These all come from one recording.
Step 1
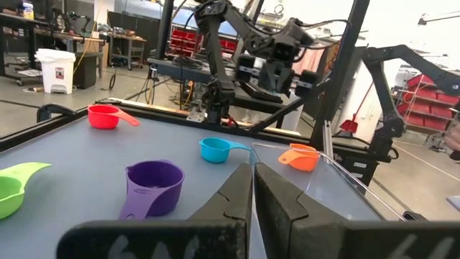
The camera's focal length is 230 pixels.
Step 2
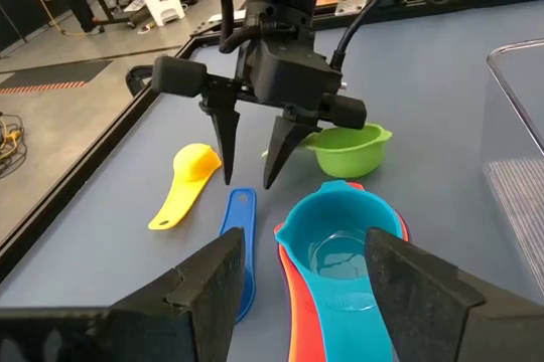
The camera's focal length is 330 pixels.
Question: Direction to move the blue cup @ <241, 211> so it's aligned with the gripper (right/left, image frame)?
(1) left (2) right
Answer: 2

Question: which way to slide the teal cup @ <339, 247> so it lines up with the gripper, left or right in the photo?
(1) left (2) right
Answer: 1

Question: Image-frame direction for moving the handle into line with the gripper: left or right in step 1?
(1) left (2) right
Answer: 2

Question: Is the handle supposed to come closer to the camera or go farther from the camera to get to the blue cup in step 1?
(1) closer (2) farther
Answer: 2

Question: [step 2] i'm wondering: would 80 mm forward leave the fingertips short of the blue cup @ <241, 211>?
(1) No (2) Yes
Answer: 2

